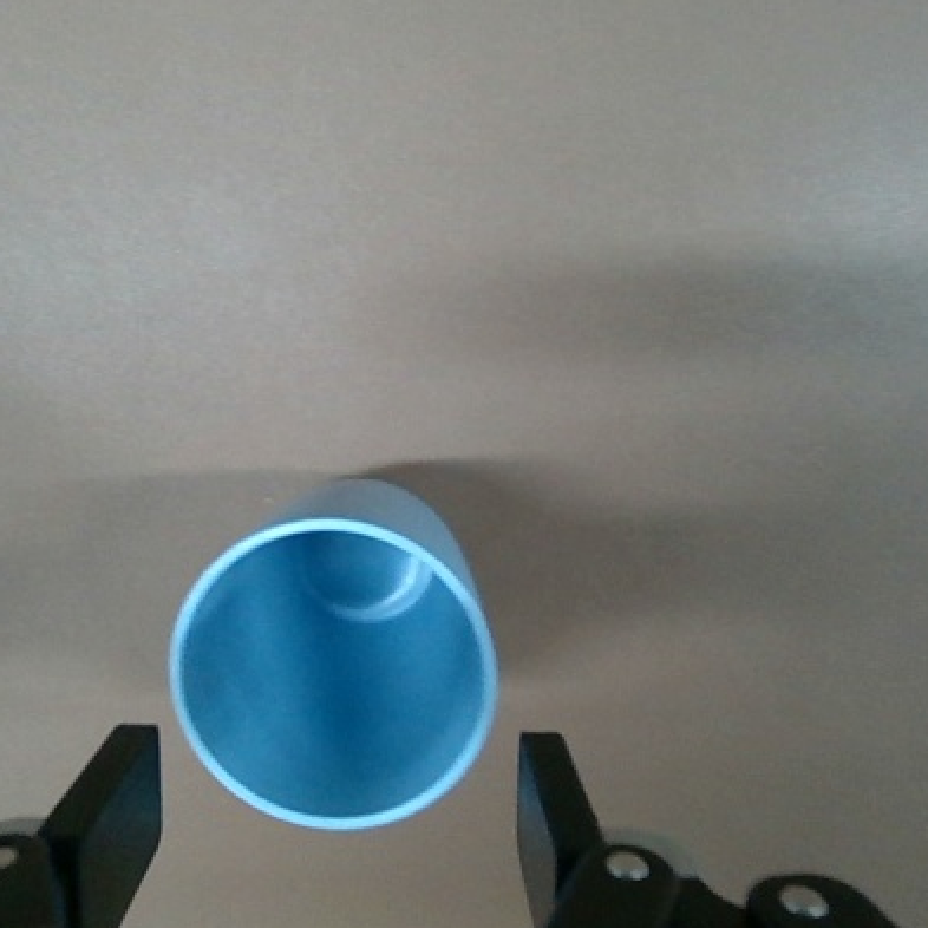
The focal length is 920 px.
(1) sideways move needed to align with the blue cup, in cm?
Solution: left: 1.1
(2) find the forward offset of the blue cup from the fingertips along the tool axis
Answer in cm.
Solution: 14.6
